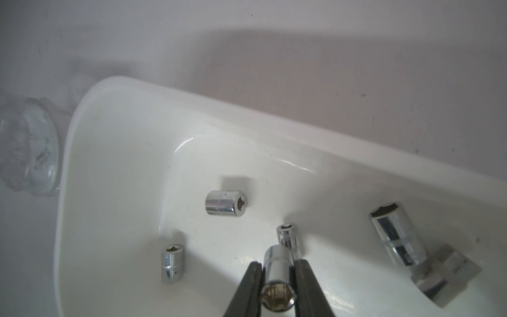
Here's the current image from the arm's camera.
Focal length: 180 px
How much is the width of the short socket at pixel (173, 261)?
18 millimetres
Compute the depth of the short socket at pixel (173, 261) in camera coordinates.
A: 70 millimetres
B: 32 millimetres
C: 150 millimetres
C
